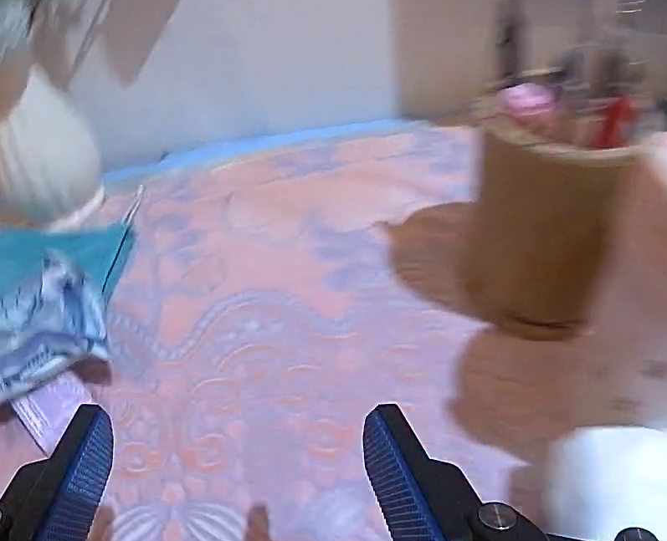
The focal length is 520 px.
<question>Which would the camera see as farther away: pixel (x=500, y=327) or pixel (x=323, y=17)?</question>
<answer>Looks like pixel (x=323, y=17).</answer>
<question>Pixel (x=19, y=135) or pixel (x=482, y=510): which one is farther away from the camera?</question>
<answer>I'd go with pixel (x=19, y=135).</answer>
<question>Is pixel (x=426, y=363) in front of pixel (x=423, y=193), as seen from the camera? (yes/no)</question>
<answer>Yes</answer>
<question>Between pixel (x=423, y=193) and pixel (x=19, y=135), what's the distance?</question>
<answer>0.301 m or so.</answer>
<question>What distance separates pixel (x=36, y=169) from the camera?</question>
<answer>I'd say 0.337 m.</answer>
